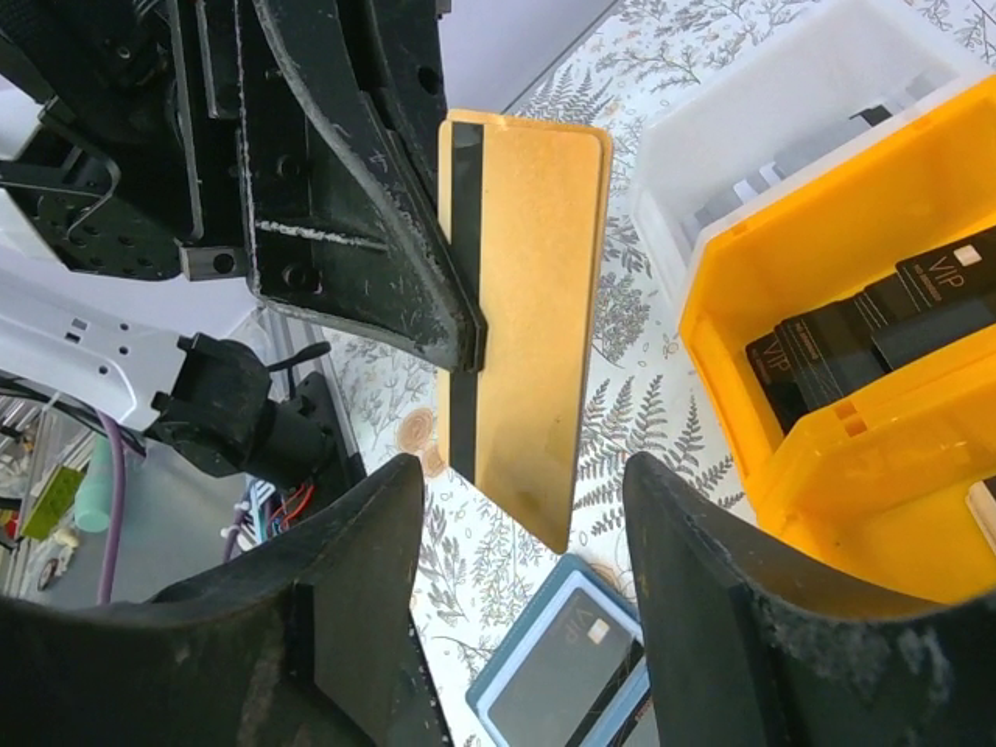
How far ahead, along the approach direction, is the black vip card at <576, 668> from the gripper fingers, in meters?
0.027 meters
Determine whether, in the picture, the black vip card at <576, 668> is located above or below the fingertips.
below
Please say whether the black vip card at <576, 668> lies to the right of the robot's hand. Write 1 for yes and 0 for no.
1
